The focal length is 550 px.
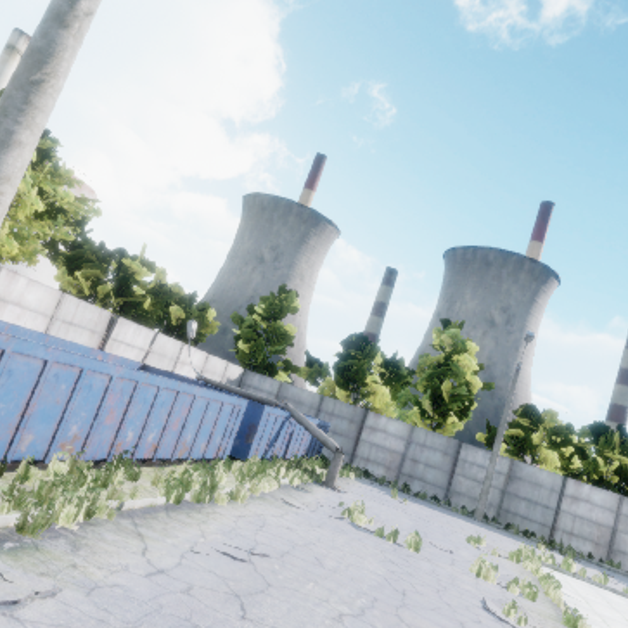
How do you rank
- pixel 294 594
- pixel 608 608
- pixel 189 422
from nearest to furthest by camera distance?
pixel 294 594 → pixel 189 422 → pixel 608 608

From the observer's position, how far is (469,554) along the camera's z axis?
1800 centimetres

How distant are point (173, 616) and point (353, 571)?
5463 millimetres

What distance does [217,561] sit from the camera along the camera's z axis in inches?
353

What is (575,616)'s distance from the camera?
13608 millimetres

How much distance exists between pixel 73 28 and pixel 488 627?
1150 centimetres

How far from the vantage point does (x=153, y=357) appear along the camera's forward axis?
1020 inches

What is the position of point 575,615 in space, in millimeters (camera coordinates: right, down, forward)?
(6454, 7430, 13678)

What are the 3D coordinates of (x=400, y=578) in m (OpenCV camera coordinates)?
(1.85, 5.64, 11.86)

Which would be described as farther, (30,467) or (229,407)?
(229,407)

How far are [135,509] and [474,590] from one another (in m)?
8.15

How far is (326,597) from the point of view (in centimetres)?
901

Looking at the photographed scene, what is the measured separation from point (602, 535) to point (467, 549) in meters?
15.1

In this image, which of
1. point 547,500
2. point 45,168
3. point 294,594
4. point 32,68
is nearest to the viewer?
point 32,68

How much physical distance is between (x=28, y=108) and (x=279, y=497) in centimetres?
1389

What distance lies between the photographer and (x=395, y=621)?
8.99 m

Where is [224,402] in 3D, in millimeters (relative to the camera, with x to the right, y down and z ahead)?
(-2776, 2749, 17279)

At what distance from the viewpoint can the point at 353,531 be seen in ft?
49.8

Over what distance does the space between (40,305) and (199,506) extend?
33.8 feet

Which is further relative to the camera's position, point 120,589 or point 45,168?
point 45,168

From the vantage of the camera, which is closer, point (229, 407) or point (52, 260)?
point (229, 407)

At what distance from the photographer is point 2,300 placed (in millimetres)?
17188

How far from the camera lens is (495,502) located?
31.0 metres
